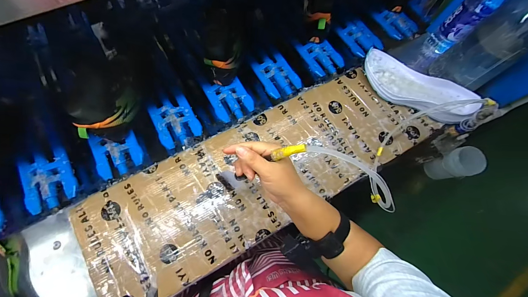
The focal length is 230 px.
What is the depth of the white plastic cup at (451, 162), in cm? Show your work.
Edges: (423, 169), (486, 158)
Physical size ~ 18.0 cm
Apparent size = sqrt((486 - 423)**2 + (169 - 158)**2) = 64 px
Depth = focal length * physical size / apparent size = 230 * 18.0 / 64 = 64.7 cm
